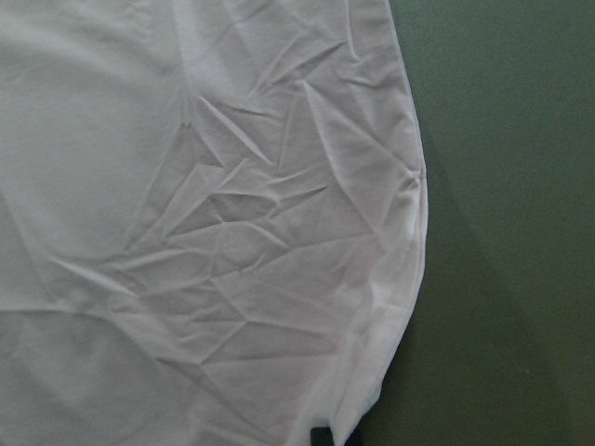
(1) What's the distance from my viewpoint to the surface at (436, 56)?
Solution: 20.9 cm
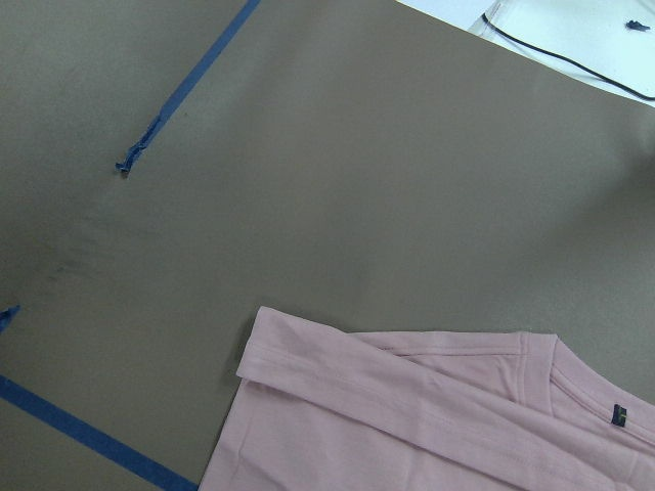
(2) What's the distance from my viewpoint to the surface at (26, 188)?
Solution: 31.7 cm
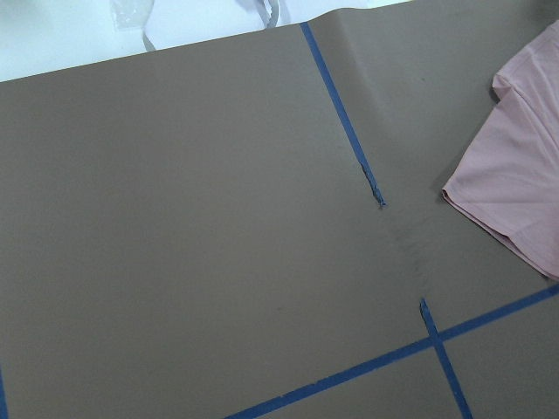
(3) What's the distance from my viewpoint to the surface at (3, 200)?
Solution: 40.2 cm
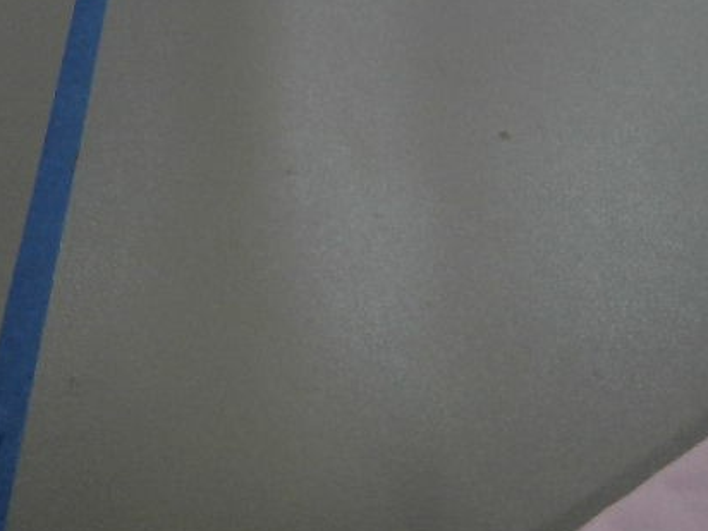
(4) What's the distance from my viewpoint to the surface at (652, 208)?
Solution: 21.8 cm
